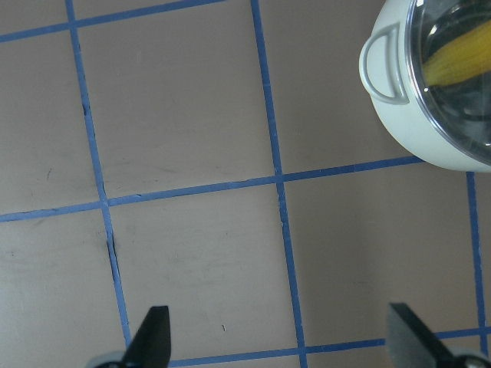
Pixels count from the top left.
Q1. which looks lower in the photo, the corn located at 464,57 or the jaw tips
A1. the jaw tips

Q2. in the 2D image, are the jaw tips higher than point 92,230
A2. no

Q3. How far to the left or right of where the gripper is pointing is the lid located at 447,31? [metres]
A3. right 0.203 m

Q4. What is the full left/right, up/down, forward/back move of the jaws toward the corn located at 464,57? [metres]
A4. right 0.205 m / up 0.164 m / forward 0.210 m

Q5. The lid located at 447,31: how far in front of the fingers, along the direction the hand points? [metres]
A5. 0.241 m

